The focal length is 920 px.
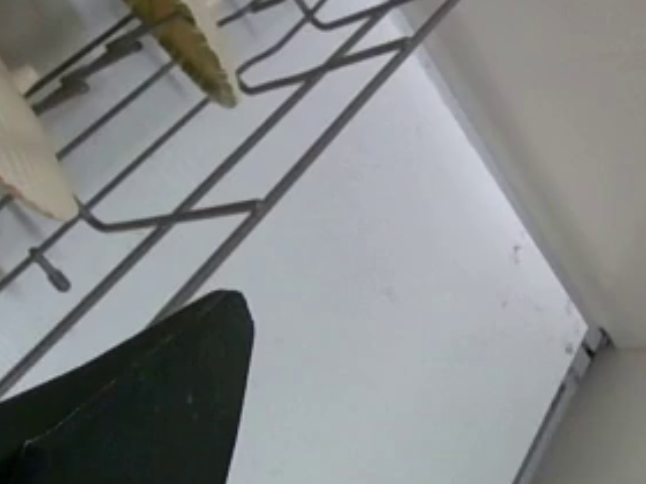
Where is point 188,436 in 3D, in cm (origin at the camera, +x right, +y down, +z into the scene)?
(-1.7, 2.5, 12.5)

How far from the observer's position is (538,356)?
2.274 ft

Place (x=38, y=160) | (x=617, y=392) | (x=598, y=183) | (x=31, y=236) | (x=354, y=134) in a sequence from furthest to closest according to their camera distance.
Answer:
(x=617, y=392) > (x=598, y=183) > (x=354, y=134) > (x=31, y=236) > (x=38, y=160)

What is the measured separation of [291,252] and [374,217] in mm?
70

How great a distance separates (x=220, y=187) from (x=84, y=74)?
4.12 inches

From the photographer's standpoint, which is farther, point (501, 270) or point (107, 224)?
point (501, 270)

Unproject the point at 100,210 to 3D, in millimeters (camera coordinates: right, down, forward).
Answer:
(-108, -16, 478)

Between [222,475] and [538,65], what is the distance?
0.51 meters

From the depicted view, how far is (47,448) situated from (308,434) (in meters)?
0.47

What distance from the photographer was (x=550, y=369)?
2.308 feet

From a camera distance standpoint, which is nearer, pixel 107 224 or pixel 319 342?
pixel 107 224

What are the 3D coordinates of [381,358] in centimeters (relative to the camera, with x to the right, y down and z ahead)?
(3.9, 7.4, 59.0)

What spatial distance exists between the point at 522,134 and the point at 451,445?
22.8 centimetres

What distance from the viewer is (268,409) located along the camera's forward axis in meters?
0.53

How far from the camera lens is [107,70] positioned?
48.3 cm

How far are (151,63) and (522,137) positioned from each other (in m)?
0.28

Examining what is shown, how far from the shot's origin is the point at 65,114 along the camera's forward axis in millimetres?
468

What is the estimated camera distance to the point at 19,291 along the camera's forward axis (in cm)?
45.2

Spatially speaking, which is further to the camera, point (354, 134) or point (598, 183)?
point (598, 183)

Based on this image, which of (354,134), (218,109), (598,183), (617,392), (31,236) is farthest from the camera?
(617,392)

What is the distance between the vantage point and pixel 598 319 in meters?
0.75

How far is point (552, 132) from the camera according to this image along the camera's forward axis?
639 millimetres

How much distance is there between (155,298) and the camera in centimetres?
49.3
